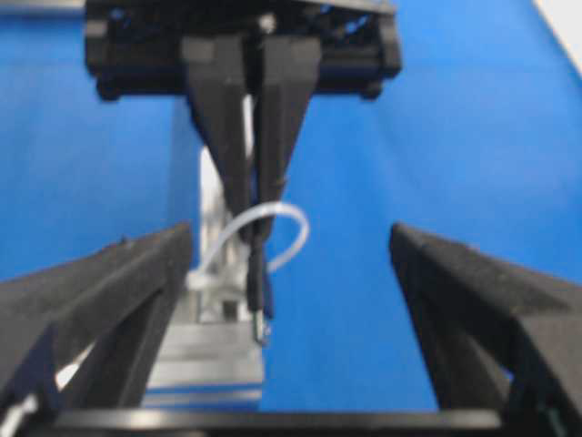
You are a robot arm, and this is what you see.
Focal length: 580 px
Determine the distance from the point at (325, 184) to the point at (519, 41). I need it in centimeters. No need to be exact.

26 centimeters.

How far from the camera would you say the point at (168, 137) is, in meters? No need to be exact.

0.38 meters.

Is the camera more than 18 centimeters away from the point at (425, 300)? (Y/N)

N.

